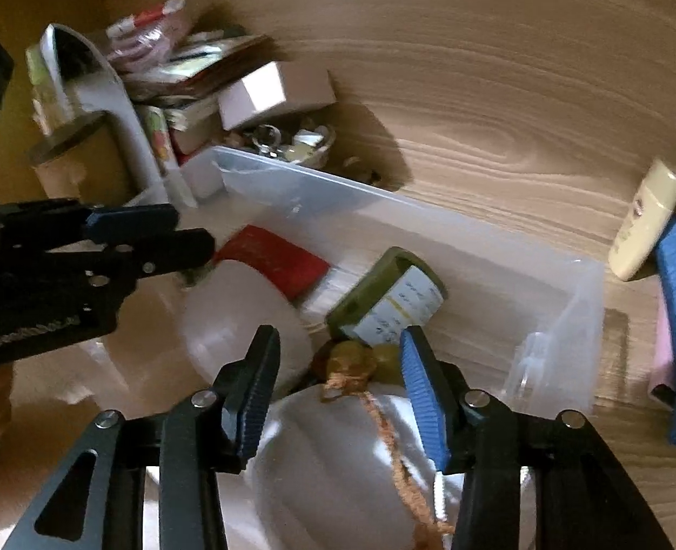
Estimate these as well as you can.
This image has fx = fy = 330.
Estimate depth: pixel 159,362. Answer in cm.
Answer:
I'd estimate 13.0 cm.
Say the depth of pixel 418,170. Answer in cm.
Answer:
Close to 28.4 cm.
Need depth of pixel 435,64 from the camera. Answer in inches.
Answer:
8.3 in.
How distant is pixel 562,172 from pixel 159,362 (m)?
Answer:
roughly 0.302 m
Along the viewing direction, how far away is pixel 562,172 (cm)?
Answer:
Estimated at 21.8 cm.
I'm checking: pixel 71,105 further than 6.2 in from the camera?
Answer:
Yes.
